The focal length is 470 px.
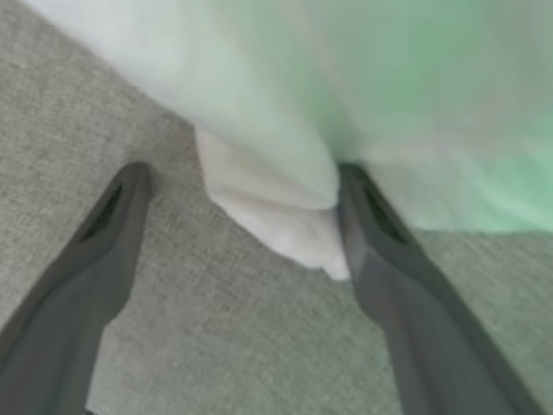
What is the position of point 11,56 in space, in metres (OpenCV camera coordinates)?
(-0.060, -0.034, 0.097)

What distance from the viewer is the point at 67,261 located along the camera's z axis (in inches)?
3.05

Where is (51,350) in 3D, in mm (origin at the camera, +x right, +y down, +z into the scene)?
(-32, 20, 66)

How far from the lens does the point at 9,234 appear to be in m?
0.114

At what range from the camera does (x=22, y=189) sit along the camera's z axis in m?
0.110

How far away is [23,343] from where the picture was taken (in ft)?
0.212

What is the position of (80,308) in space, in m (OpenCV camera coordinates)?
(-0.031, 0.016, 0.073)

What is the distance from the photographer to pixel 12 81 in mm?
99

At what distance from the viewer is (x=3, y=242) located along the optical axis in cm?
11.5

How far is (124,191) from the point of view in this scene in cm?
9.3

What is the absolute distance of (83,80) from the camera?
9.8 cm

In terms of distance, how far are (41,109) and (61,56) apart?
0.56 inches

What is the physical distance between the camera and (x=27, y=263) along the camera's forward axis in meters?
0.117

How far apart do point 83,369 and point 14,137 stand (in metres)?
0.063

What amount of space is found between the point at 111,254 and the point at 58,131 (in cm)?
4.1
